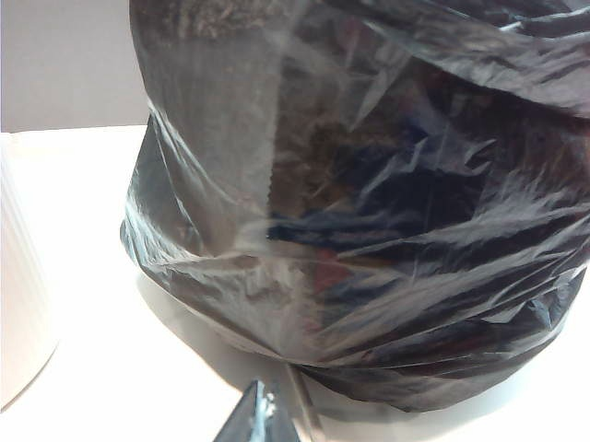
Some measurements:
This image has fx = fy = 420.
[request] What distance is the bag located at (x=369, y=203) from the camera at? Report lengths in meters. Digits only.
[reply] 0.162
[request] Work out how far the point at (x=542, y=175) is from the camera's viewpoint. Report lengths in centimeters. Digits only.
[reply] 15.9
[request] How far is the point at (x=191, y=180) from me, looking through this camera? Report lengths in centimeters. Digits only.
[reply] 19.7
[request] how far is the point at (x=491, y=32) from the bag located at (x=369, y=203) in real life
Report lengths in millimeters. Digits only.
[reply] 71
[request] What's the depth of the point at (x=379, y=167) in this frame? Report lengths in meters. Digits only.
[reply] 0.155
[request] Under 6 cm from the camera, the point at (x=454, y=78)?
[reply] Nope.
